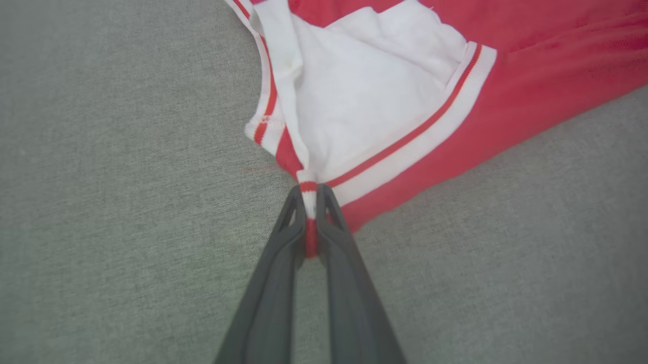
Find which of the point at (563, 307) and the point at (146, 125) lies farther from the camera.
point at (146, 125)
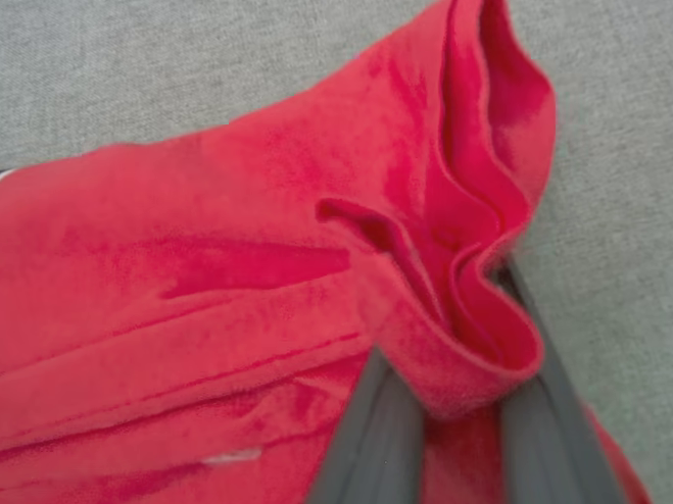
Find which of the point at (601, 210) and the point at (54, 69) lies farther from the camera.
point at (54, 69)
